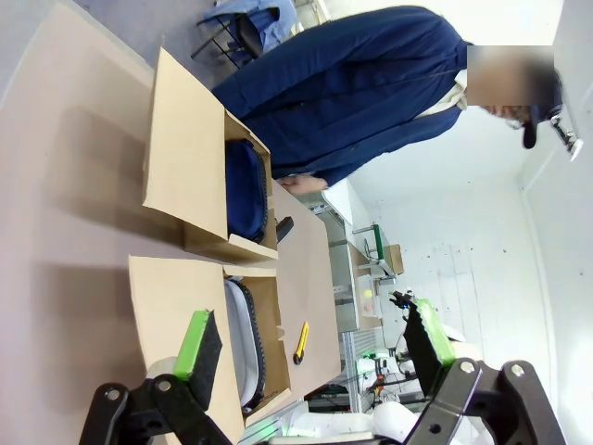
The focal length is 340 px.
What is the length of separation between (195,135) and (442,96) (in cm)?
63.9

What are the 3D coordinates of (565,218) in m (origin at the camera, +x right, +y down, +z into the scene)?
(2.552, -0.086, 2.467)

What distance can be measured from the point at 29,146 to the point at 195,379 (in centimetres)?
34.5

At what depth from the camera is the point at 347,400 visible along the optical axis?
231.8 cm

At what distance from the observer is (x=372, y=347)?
251.5 cm

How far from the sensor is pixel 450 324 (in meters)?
3.16

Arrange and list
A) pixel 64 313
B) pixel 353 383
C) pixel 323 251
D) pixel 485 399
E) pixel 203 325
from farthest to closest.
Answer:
pixel 353 383
pixel 323 251
pixel 64 313
pixel 203 325
pixel 485 399

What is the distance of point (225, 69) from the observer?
238.9 centimetres

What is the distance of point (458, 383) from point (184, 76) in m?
0.49

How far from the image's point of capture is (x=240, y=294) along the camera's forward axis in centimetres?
50.7

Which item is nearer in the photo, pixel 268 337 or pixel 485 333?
pixel 268 337

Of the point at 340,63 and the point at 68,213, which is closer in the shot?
the point at 68,213

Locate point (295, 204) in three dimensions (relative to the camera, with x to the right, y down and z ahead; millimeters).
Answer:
(-5, -72, 1056)

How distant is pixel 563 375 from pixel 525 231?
5.340 ft

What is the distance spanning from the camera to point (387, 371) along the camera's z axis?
6.600 feet

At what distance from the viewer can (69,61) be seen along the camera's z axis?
33.2 cm

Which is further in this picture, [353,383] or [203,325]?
[353,383]

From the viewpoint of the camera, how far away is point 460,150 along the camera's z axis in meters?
3.08

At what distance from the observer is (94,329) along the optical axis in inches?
12.91

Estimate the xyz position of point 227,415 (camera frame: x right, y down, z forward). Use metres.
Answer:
(-0.089, 0.242, 0.380)

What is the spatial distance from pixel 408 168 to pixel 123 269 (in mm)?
3381

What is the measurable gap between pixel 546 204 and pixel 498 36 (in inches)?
68.94

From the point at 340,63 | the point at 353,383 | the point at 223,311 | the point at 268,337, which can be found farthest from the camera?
the point at 353,383
